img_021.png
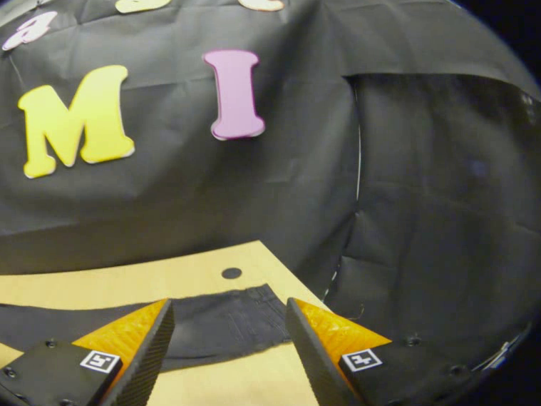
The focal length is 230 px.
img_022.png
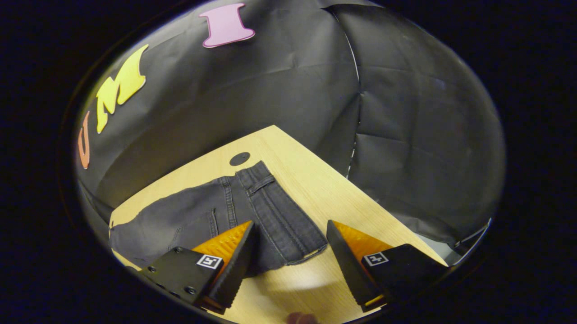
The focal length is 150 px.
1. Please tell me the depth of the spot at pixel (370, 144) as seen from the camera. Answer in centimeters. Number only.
60.5
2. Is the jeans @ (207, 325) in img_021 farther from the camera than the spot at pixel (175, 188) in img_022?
yes
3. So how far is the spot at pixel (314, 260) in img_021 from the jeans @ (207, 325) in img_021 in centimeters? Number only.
60.3
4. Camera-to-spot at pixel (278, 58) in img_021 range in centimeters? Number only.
59.6
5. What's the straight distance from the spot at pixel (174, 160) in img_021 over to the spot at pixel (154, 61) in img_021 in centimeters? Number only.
34.4
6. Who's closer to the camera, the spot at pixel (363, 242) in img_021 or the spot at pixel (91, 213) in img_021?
spot at pixel (91, 213) in img_021
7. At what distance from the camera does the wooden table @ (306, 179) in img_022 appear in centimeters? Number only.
21.6
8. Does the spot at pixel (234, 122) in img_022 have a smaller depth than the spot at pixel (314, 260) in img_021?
yes
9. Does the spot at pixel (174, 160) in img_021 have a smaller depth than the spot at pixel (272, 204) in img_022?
no
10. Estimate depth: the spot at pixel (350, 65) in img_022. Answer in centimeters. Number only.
40.0
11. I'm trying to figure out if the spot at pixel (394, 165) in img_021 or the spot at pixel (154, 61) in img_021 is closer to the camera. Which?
spot at pixel (154, 61) in img_021
